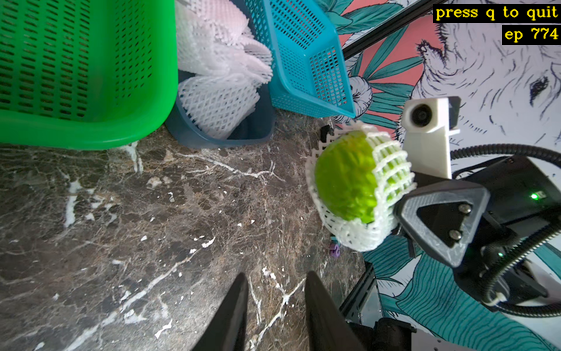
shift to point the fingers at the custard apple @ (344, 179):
right by 51 millimetres; up by 17 millimetres
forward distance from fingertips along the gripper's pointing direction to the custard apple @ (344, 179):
65 millimetres
